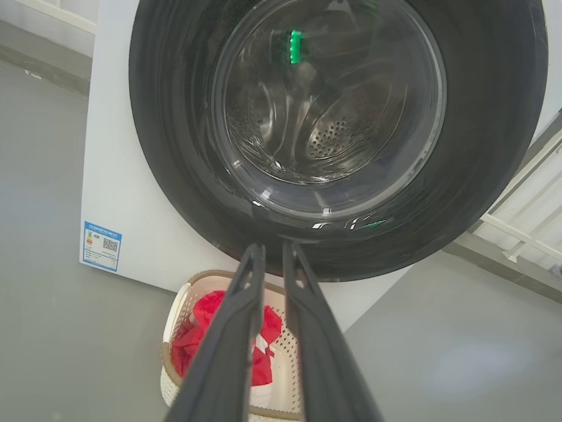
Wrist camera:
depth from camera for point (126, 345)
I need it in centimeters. It's about 48.3 centimeters away.
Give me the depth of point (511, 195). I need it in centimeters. Estimated at 133.8 centimeters.
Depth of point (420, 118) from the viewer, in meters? Close to 0.432 meters.
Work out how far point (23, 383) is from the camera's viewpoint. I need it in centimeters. I'd say 37.6 centimeters.
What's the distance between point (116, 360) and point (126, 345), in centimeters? Just about 2.9 centimeters.
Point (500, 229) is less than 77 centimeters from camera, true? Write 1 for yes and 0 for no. 0
